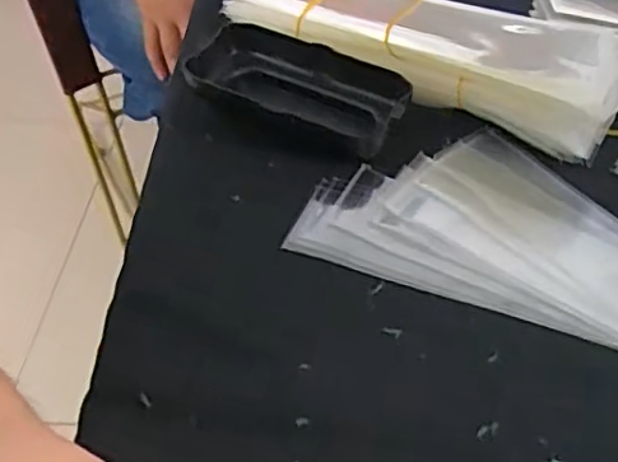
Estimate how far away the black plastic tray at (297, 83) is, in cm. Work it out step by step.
Edge pixels: (185, 59), (385, 142)
Actual size: about 11.1 cm
Apparent size = sqrt((385 - 185)^2 + (142 - 59)^2) = 217 px
Focal length: about 730 px
Depth = focal length * actual size / apparent size = 730 * 11.1 / 217 = 37.3 cm
